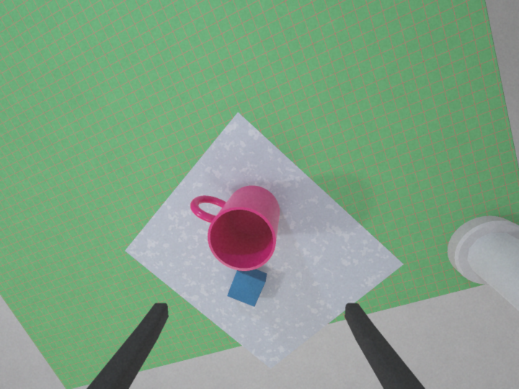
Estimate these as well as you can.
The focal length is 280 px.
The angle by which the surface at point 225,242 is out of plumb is 0 degrees.
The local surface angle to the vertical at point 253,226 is 90 degrees.
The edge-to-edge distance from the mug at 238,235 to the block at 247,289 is 1.8 inches.
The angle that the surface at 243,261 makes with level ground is 90 degrees.
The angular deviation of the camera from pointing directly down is 17 degrees.
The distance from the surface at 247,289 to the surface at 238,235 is 3.2 inches.
